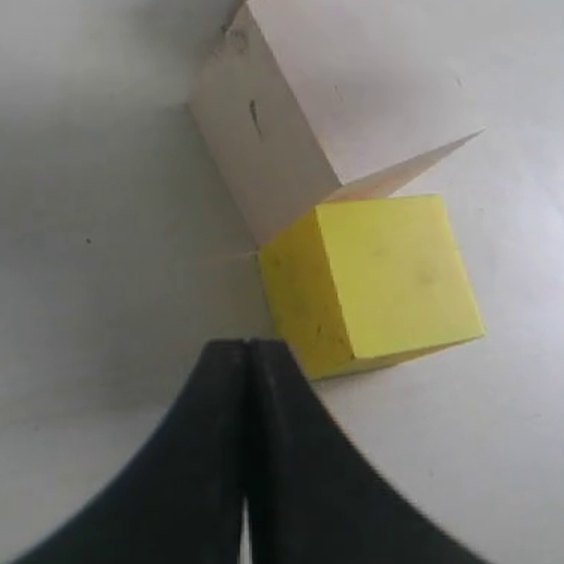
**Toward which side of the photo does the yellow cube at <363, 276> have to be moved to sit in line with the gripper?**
left

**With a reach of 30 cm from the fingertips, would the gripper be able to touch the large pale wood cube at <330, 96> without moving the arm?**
yes

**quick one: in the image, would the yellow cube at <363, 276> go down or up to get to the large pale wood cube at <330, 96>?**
up

